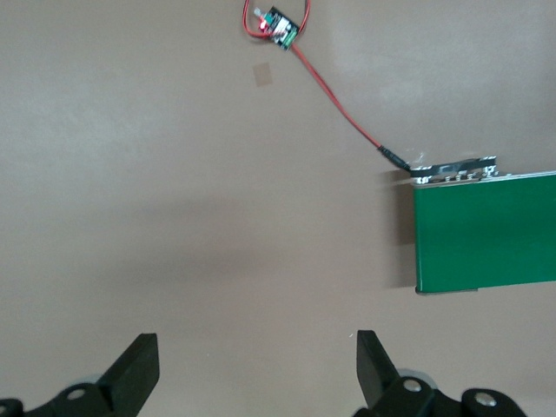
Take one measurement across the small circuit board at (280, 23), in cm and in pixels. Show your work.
Physical size ≈ 3.0 cm
Edges: (271, 34), (286, 17)
Size in the image = √((286 - 271)² + (34 - 17)²) = 23 px
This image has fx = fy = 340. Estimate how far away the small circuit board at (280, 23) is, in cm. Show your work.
Depth = focal length × physical size / size in the image = 340 × 3.0 / 23 = 44.3 cm
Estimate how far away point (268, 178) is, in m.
0.514
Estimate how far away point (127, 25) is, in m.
0.475
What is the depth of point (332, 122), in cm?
49.2
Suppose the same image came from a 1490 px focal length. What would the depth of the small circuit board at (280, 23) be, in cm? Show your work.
Depth = focal length × physical size / size in the image = 1490 × 3.0 / 23 = 194.3 cm
